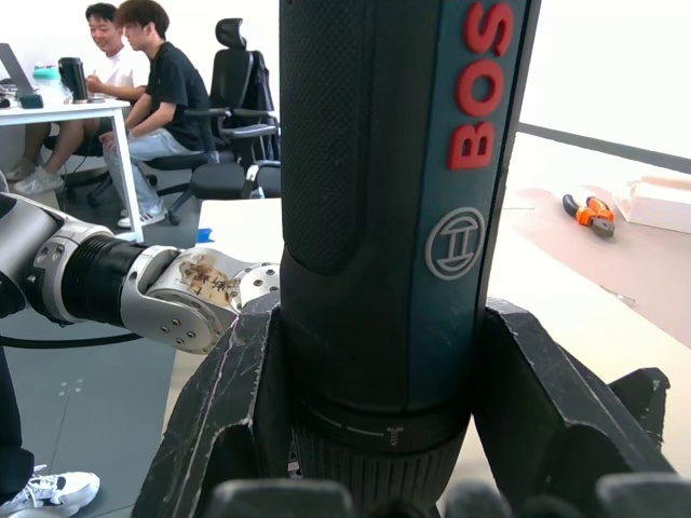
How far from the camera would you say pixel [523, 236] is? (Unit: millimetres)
529

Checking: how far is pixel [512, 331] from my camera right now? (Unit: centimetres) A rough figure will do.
7

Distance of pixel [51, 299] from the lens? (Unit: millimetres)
259

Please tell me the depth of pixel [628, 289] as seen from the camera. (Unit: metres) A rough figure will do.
0.41

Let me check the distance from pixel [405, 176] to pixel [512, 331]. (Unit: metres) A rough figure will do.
0.03

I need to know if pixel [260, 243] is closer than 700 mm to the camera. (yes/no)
yes

